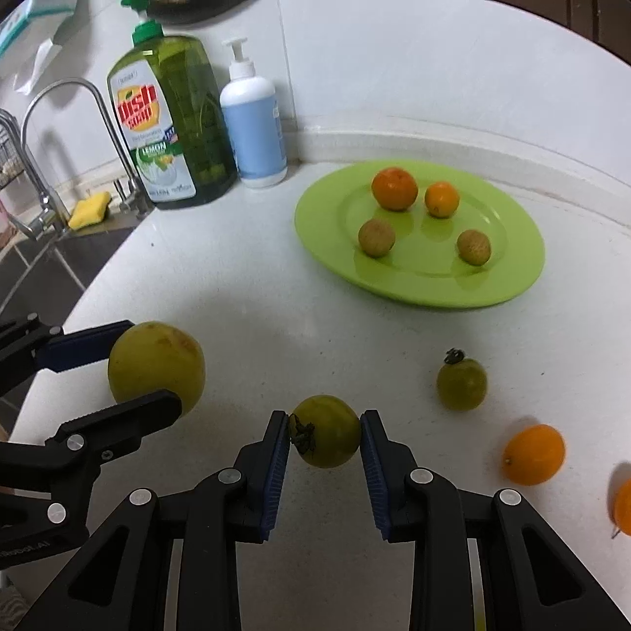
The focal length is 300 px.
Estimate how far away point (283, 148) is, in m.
0.29
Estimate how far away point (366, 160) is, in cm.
33.4
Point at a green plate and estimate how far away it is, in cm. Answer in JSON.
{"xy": [422, 271], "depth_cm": 20.9}
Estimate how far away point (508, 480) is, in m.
0.13
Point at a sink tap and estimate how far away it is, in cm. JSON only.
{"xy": [136, 202], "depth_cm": 33.3}
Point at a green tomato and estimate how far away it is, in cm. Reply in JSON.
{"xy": [324, 426], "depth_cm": 10.6}
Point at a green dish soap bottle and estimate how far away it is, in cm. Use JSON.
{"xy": [173, 160], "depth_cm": 25.7}
